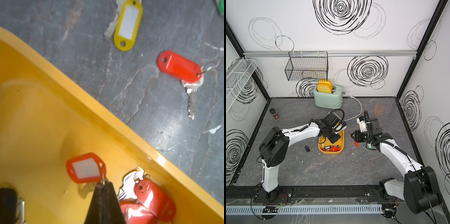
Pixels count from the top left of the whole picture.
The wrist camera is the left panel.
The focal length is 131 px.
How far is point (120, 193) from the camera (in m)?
0.135
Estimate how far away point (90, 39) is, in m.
0.135
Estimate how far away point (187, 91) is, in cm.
14.5
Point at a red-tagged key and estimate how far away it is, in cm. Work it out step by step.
Position in the image: (86, 168)
Edge pixels: (85, 154), (87, 183)
Span in the image = √((87 − 85)² + (183 − 154)²) = 29 px
True span ≈ 2.5 cm
Depth = focal length × true span ÷ span in the image = 131 × 2.5 ÷ 29 = 11.3 cm
